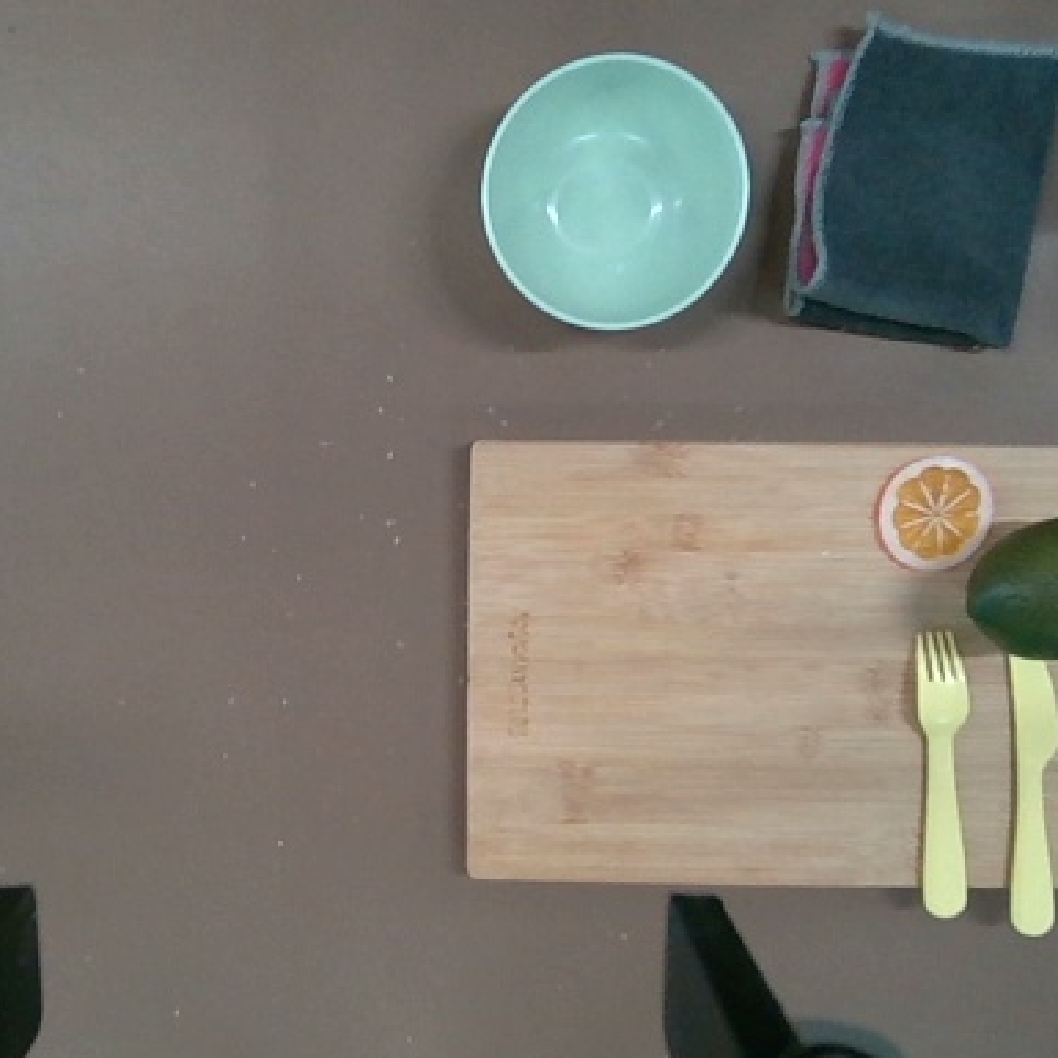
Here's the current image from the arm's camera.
What distance is the cutting board at x=691, y=611 from the camera at?

around 54.7cm

Estimate how far the cutting board at x=691, y=611 lies from the orange slice at x=935, y=507 in the physical scene.

around 13.1cm

Judging by the image, how wide do you think the orange slice is?

around 5.5cm

Can you tell how far the orange slice is from the camera?

around 52.9cm

